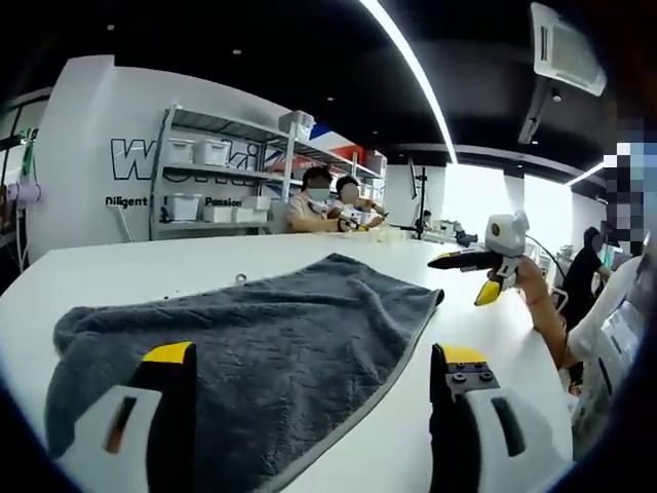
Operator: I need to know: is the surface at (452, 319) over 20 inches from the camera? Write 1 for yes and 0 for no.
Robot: 0
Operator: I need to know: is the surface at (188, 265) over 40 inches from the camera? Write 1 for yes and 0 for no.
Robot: 0
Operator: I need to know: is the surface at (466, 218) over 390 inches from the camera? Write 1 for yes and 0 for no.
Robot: 0
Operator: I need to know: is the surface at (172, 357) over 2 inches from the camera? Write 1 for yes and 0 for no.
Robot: 1
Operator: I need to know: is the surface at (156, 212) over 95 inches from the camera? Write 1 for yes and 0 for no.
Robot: 0
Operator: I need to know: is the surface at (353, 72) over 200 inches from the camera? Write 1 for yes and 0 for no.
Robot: 0
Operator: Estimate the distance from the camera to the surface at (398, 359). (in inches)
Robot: 8.6 inches
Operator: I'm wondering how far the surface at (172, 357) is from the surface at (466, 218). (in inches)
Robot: 220.7 inches
